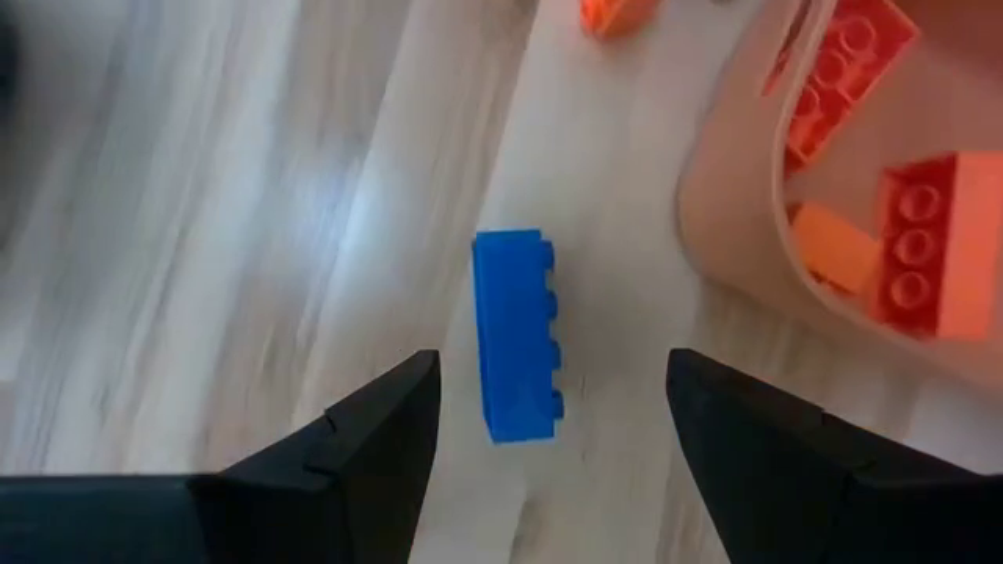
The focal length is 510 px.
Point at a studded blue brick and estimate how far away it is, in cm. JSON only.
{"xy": [517, 336], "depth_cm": 15.6}
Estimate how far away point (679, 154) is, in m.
0.197
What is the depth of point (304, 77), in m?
0.175
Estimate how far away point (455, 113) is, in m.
0.184
